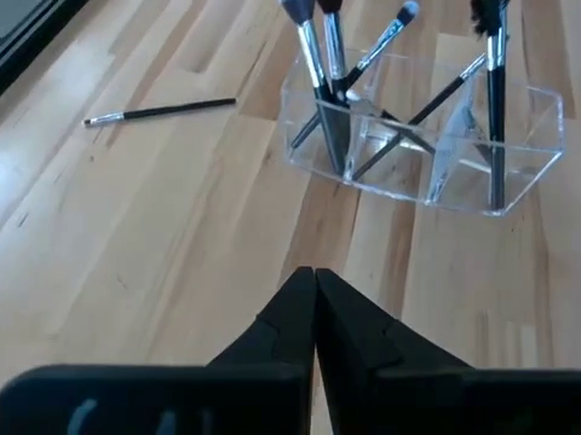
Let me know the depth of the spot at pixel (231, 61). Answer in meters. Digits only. 0.405
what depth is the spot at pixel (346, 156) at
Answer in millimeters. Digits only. 316
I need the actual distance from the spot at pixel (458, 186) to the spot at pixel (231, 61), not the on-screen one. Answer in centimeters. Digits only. 25.4
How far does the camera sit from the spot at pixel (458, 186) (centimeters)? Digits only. 32.2
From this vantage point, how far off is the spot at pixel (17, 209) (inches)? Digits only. 12.2
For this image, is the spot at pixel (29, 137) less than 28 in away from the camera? Yes.
